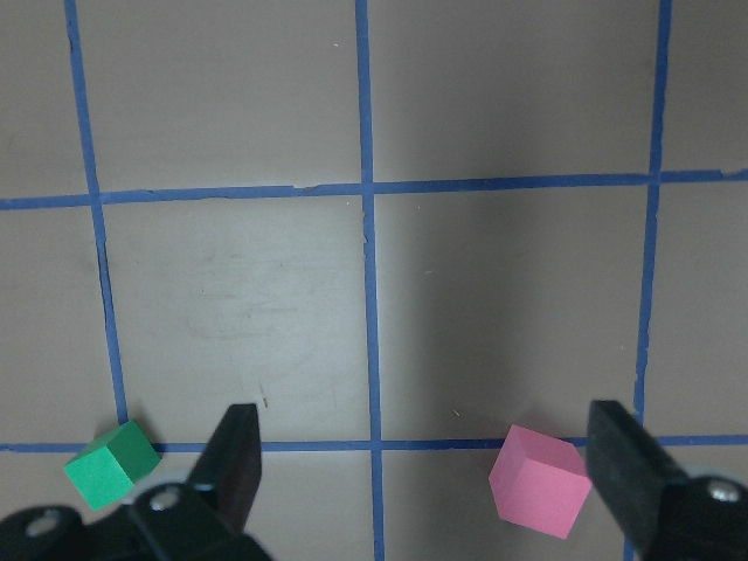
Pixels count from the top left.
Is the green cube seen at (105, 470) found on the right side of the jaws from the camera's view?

No

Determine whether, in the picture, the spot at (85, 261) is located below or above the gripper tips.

Above

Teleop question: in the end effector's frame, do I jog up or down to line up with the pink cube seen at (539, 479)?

down

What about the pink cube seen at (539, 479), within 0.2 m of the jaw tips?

No

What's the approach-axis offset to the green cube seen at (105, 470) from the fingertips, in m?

0.271

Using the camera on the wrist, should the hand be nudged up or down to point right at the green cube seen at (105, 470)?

down

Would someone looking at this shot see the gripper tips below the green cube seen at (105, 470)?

No

